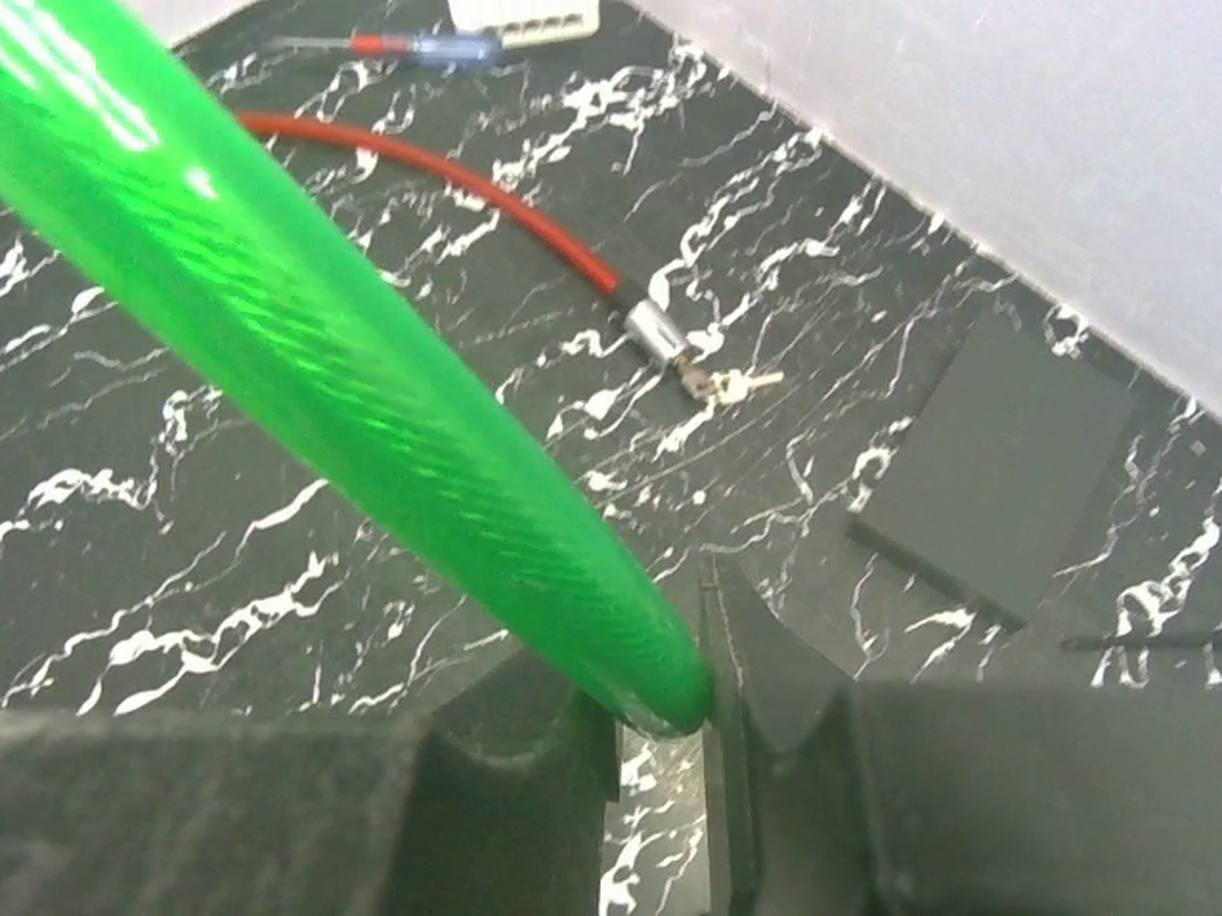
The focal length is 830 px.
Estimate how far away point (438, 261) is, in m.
0.52
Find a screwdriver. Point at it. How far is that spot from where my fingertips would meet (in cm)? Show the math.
Where the fingertips would meet: at (667, 572), depth ≈ 14.9 cm
Screwdriver: at (421, 46), depth ≈ 57.7 cm
Forward = object depth - fingertip depth = 57.7 - 14.9 = 42.8 cm
Right of the fingertips ≈ -17.8 cm
Down from the fingertips ≈ -31.3 cm
Total distance = √(forward² + right² + down²) = √(42.8² + (-17.8)² + (-31.3)²) = 55.9 cm
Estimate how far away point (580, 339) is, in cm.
49.8
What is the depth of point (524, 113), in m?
0.57
